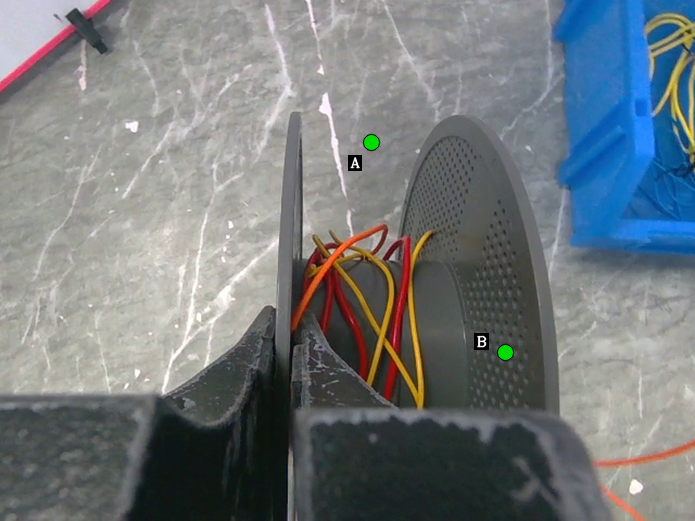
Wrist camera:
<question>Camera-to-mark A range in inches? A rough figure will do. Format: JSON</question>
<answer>{"value_in": 16}</answer>
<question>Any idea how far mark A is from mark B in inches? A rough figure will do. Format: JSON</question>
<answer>{"value_in": 12}</answer>
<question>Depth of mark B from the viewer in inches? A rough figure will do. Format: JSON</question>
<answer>{"value_in": 5}</answer>
